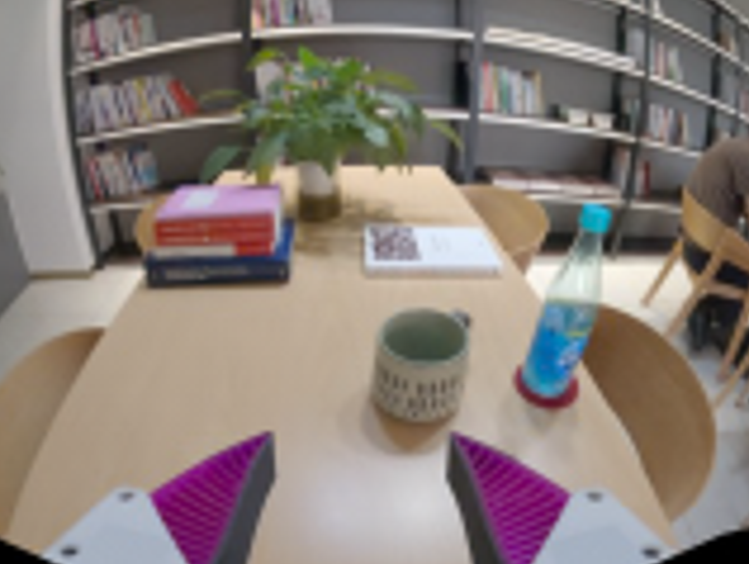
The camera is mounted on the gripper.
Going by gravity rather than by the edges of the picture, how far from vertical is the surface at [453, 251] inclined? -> Around 90 degrees
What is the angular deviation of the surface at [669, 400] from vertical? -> Around 27 degrees
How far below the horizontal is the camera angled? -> Around 31 degrees
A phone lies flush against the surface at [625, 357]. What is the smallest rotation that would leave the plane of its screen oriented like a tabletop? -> Around 72 degrees
